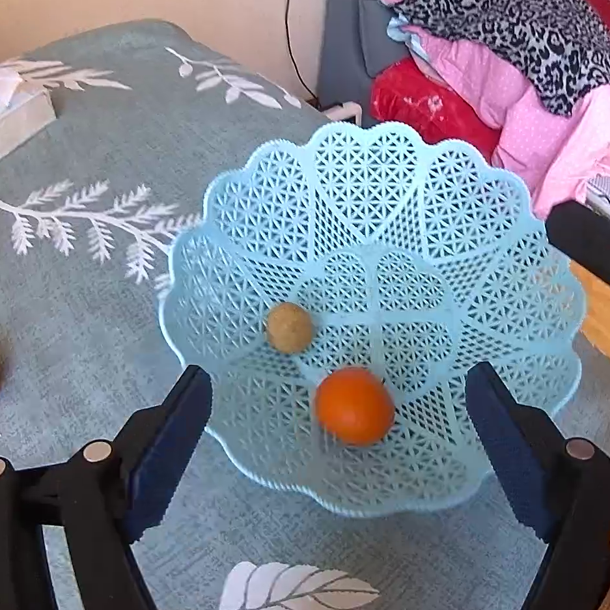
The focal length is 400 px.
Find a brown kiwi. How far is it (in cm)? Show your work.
Position in the image: (289, 328)
Edges: (284, 303), (293, 353)
Apparent size = sqrt((293 - 284)**2 + (353 - 303)**2) = 51 px
Physical size ~ 2.8 cm
Depth = focal length * physical size / apparent size = 400 * 2.8 / 51 = 22.0 cm
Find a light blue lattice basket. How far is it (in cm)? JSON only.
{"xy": [408, 198], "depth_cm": 26.9}
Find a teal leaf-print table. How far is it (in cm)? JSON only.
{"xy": [96, 289], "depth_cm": 22.9}
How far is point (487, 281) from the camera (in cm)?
24.3
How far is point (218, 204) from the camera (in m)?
0.227
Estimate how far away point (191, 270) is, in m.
0.201
